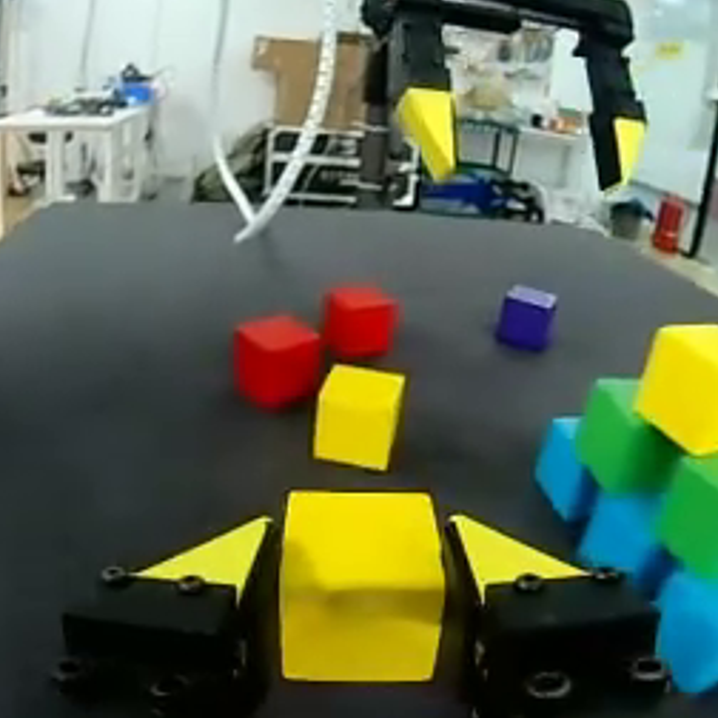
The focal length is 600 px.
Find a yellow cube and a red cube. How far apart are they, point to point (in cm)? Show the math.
Yellow cube: at (710, 383), depth ~ 15.1 cm
Red cube: at (272, 349), depth ~ 26.5 cm
Difference in the image plane ~ 14.1 cm
Depth difference = 26.5 - 15.1 = 11.4 cm
Distance = sqrt(difference in the image plane**2 + depth difference**2) = sqrt(14.1**2 + 11.4**2) = 18.1 cm
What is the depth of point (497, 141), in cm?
441.1
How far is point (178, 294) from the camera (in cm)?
38.5
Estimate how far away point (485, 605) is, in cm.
7.3
